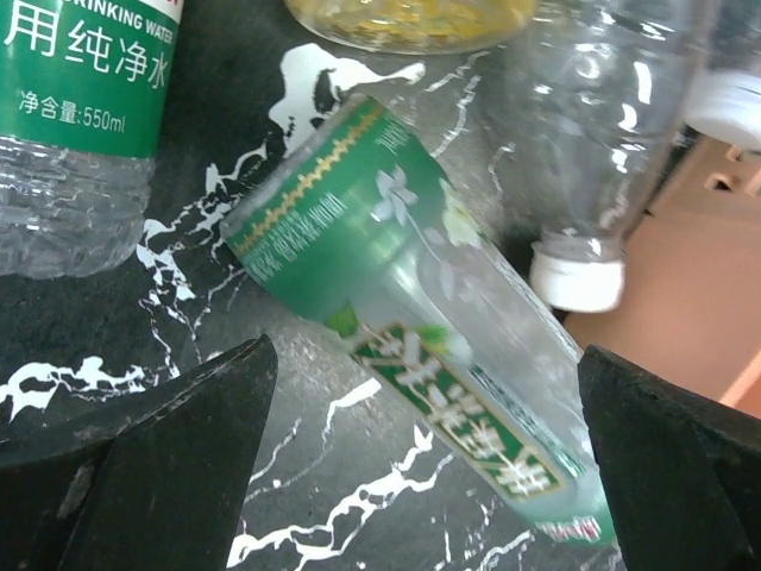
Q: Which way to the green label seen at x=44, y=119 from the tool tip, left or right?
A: left
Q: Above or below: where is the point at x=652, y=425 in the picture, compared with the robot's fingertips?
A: below
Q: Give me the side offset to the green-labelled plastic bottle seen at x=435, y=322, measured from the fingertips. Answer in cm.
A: 0.3cm right
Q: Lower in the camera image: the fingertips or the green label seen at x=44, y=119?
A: the fingertips
